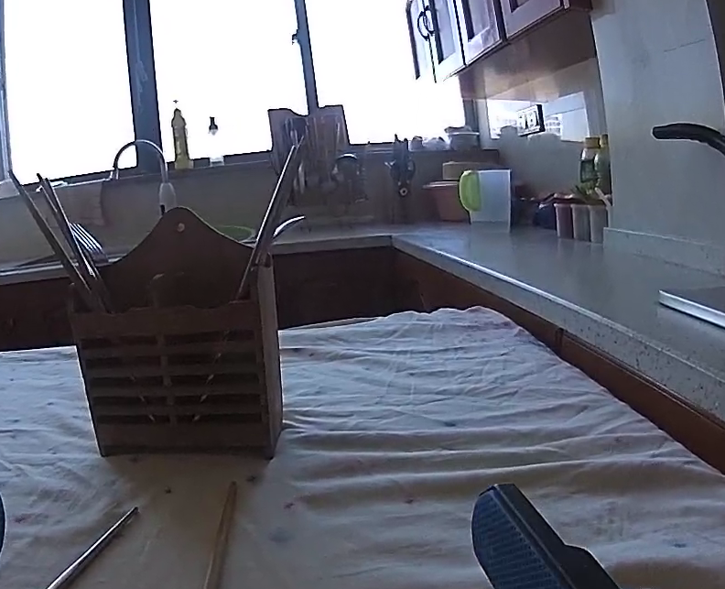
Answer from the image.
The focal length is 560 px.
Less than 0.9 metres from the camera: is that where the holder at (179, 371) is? Yes.
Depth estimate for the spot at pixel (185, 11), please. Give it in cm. Approx. 202.3 centimetres.
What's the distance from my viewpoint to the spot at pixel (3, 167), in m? Approx. 1.968 metres.
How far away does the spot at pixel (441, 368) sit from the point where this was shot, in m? Approx. 0.574 metres.
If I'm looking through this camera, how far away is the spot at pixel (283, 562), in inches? Approx. 10.7 inches.
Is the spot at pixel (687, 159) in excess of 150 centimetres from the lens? No.
